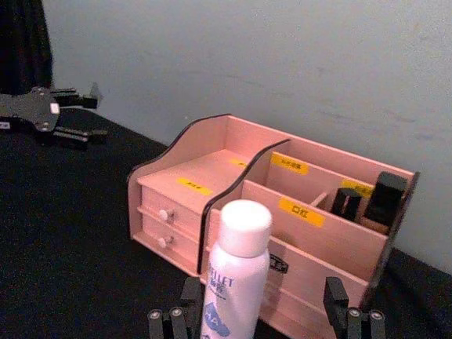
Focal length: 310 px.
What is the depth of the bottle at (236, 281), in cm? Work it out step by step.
Actual span ≈ 4.0 cm
Endpoints: (208, 277), (264, 285)
Span in pixels = √((264 − 208)² + (285 − 277)²) = 57 px
Distance = focal length × actual span ÷ span in pixels = 310 × 4.0 ÷ 57 = 21.8 cm
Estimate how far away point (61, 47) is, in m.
0.834
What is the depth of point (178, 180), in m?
0.371
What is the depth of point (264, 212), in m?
0.209
